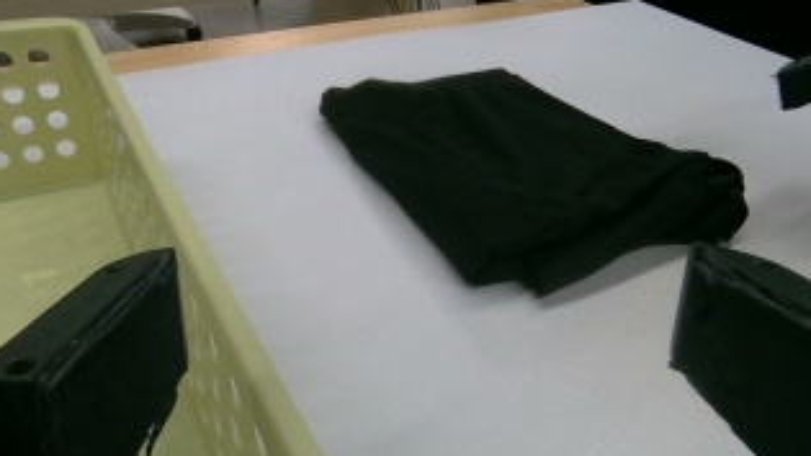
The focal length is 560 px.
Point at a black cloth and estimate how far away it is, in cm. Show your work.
Location: (536, 191)
Opposite edges: (320, 108), (651, 244)
Size in the image = √((651 − 320)² + (244 − 108)²) = 358 px
Actual size ≈ 20.5 cm
Distance = focal length × actual size / size in the image = 560 × 20.5 / 358 = 32.1 cm
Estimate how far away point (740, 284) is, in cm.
7.5
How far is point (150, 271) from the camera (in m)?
0.083
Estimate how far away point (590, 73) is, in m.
0.468
